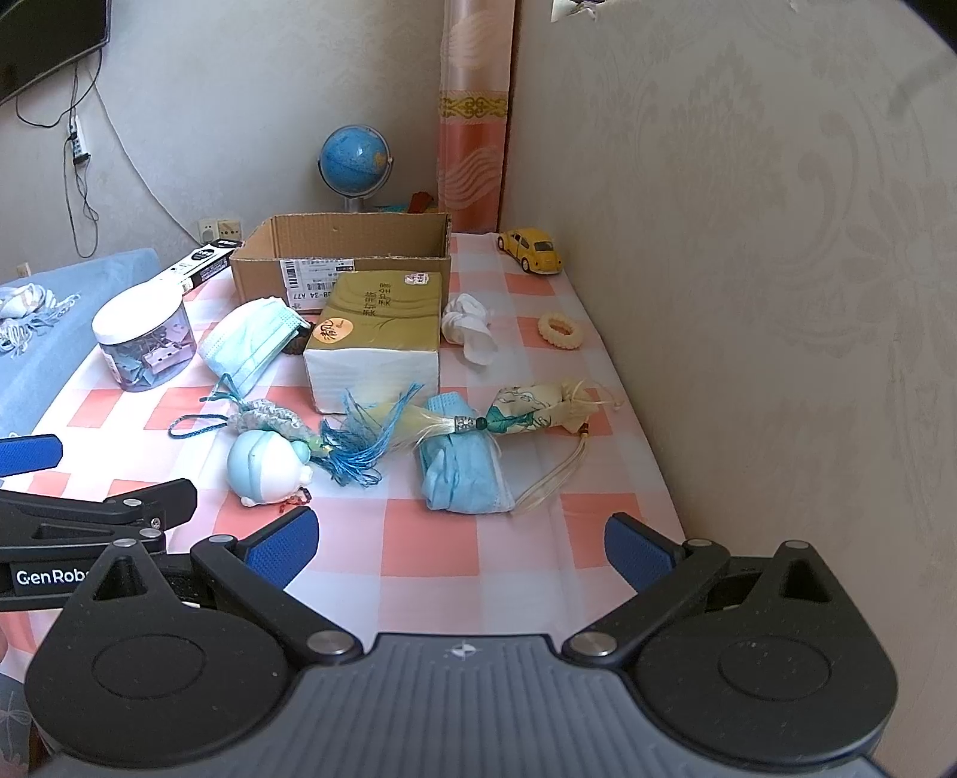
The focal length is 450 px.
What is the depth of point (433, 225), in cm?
50.3
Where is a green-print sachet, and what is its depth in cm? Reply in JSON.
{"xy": [530, 412], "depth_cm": 27.6}
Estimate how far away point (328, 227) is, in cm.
49.9
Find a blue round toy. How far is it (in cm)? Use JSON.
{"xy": [266, 467], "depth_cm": 24.2}
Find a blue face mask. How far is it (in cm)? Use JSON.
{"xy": [250, 342], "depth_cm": 33.5}
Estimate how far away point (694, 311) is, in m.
0.281
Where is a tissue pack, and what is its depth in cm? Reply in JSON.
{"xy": [376, 341], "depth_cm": 30.2}
